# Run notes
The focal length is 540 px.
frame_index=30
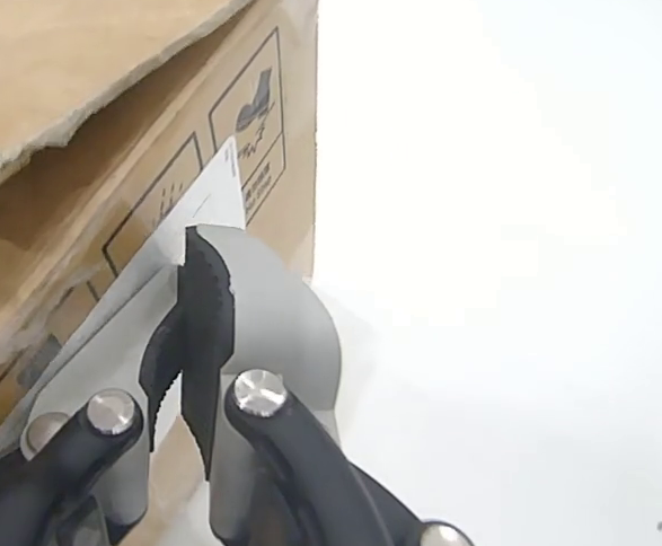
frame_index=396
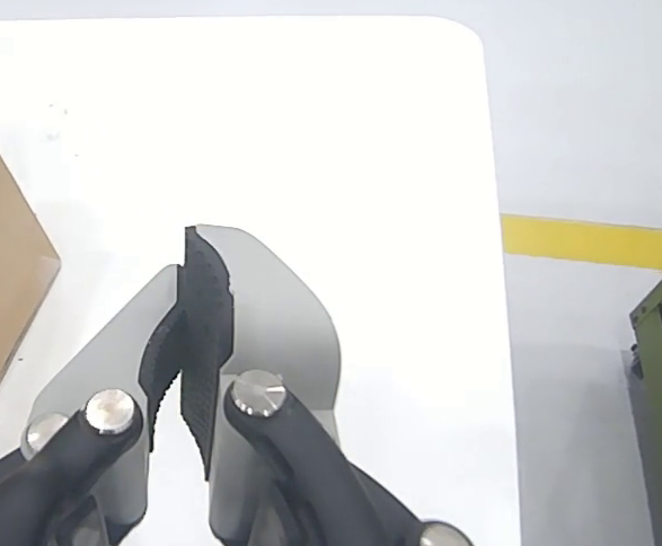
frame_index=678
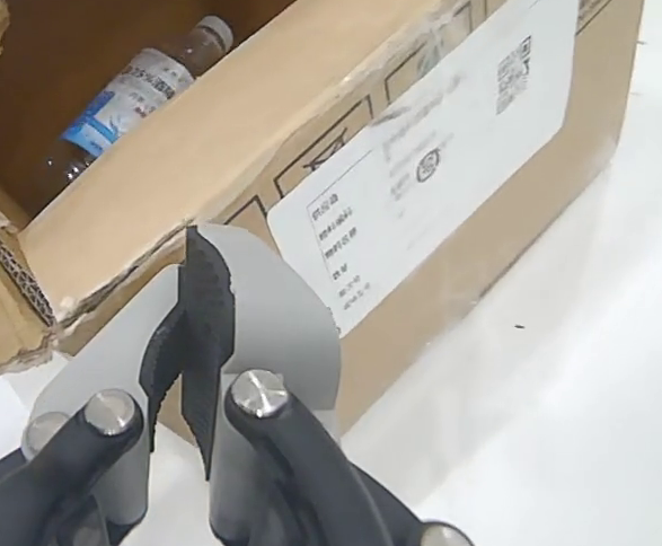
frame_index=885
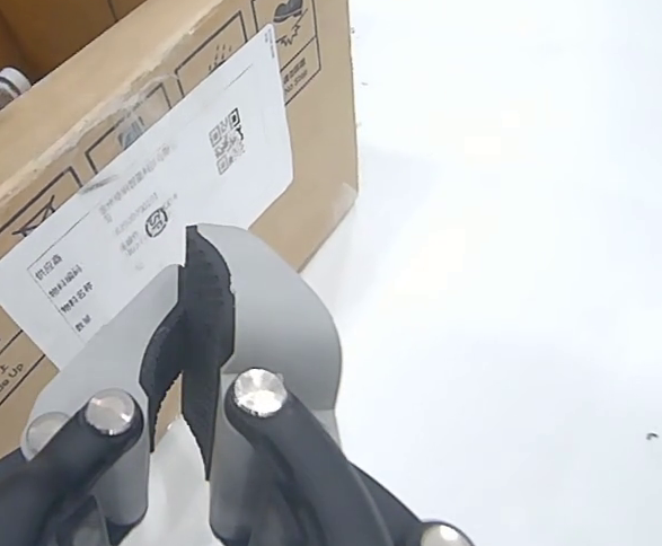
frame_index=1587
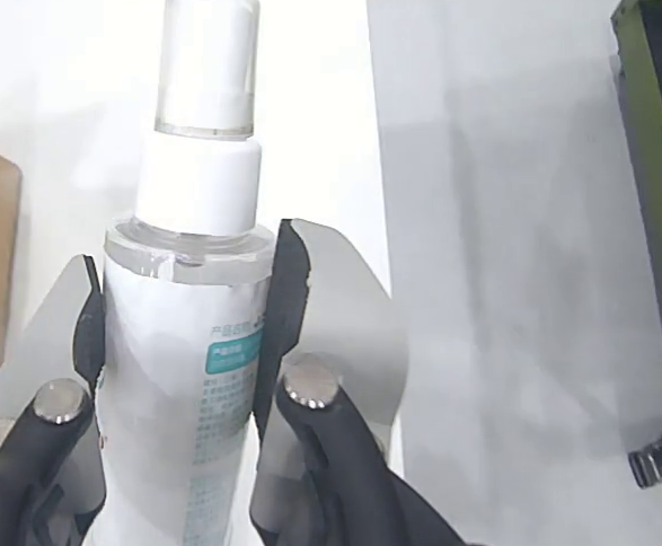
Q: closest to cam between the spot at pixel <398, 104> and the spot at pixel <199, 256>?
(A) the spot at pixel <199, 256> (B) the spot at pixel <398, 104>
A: (A)
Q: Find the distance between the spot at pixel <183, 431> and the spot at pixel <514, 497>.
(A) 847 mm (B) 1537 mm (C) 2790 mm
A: (A)
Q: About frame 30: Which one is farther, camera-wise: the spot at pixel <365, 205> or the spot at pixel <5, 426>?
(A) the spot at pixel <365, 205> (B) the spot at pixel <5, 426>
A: (A)
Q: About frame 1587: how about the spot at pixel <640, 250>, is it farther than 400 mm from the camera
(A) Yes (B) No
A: (A)
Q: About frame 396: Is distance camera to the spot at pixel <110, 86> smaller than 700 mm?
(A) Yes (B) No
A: (A)
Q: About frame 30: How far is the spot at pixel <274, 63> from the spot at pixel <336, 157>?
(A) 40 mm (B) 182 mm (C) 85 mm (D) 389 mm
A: (B)
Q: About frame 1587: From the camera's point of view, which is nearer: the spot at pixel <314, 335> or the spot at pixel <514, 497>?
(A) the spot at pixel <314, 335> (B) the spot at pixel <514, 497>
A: (A)
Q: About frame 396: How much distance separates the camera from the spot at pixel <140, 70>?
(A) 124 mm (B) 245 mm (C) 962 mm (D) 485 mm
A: (D)
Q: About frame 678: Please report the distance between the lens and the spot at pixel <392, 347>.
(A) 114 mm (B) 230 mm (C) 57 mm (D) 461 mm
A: (B)
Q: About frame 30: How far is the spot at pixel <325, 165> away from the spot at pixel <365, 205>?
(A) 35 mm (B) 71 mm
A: (A)
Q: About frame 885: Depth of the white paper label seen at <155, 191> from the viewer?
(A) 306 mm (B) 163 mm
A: (B)
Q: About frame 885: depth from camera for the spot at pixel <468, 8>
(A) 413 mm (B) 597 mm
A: (A)
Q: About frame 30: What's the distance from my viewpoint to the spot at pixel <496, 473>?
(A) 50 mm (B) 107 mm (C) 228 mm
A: (C)
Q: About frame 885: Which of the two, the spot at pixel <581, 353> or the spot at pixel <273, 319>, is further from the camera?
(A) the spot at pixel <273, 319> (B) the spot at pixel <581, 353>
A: (B)
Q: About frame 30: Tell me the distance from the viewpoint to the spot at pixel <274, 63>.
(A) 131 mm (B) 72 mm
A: (A)
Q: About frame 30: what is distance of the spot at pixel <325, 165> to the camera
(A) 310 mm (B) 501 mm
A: (A)
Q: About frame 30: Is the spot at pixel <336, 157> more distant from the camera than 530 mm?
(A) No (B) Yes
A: (A)
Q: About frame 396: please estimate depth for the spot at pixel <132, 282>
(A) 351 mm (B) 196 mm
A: (A)
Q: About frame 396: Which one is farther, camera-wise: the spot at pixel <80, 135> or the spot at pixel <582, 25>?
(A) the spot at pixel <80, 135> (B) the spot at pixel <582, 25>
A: (B)
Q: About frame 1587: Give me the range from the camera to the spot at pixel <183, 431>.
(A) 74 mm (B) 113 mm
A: (B)
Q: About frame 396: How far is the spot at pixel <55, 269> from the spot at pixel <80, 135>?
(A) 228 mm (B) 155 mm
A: (B)
